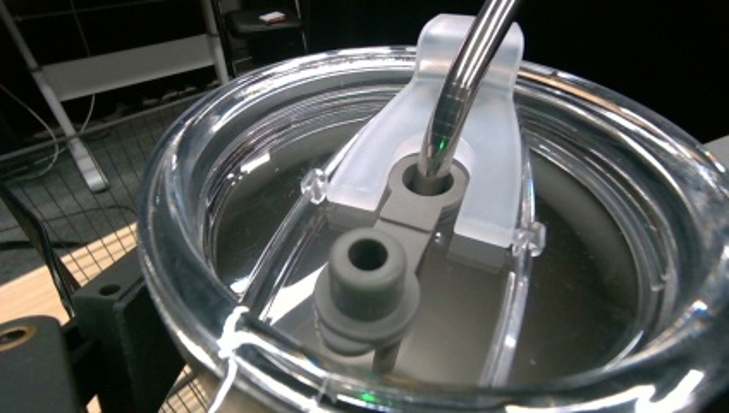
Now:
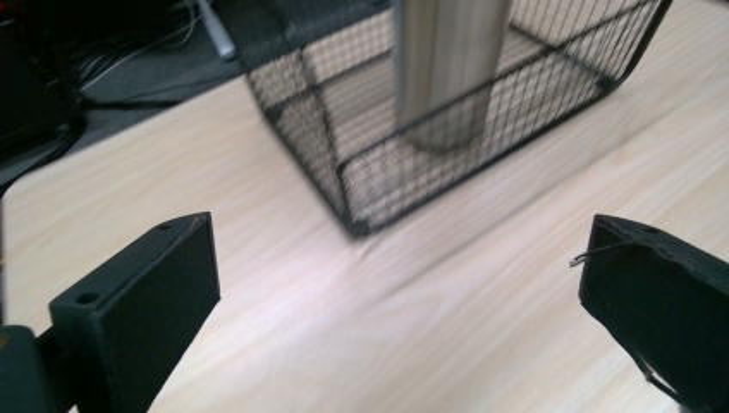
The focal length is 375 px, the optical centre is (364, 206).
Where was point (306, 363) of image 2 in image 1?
out of view
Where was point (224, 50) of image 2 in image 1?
[91, 182]
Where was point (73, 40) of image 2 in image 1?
out of view
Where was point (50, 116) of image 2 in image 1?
out of view
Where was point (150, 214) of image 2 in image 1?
out of view
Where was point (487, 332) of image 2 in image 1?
out of view
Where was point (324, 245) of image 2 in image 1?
out of view
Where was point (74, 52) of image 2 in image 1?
out of view
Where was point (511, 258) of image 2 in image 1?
out of view
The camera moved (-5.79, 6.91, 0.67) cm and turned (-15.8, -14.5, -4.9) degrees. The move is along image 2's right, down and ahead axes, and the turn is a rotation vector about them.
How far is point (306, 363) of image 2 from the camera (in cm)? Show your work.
Match in image 1: out of view, so can't triangulate
Estimated depth ≈ 26.1 cm
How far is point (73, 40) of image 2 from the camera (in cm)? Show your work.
Match in image 1: out of view, so can't triangulate
Estimated depth ≈ 176.7 cm
